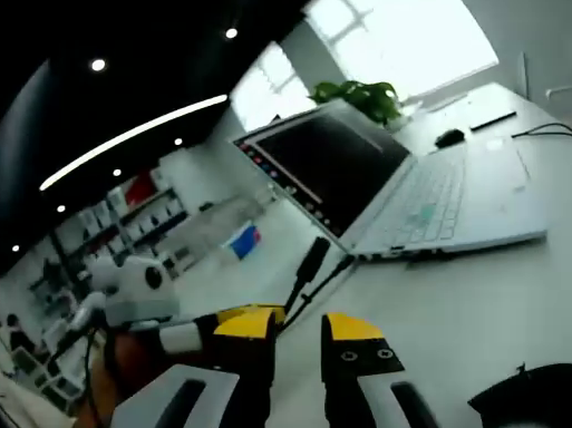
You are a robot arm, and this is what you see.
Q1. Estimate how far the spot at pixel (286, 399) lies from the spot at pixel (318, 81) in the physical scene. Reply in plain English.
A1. It's about 3.34 m.

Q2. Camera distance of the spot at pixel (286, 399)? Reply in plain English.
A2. It's roughly 0.16 m from the lens.

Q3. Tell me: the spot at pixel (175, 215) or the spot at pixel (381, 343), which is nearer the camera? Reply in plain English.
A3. It's the spot at pixel (381, 343).

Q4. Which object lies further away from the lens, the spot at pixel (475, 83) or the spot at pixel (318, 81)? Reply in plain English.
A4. the spot at pixel (318, 81)

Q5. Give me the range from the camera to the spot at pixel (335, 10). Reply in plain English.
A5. About 2.05 m.

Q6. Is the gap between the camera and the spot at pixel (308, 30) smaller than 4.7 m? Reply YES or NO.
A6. YES

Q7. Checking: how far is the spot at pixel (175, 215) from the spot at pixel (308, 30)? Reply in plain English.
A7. My estimate is 4.06 m.

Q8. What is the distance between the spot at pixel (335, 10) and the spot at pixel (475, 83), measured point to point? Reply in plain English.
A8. Best guess: 1.86 m.

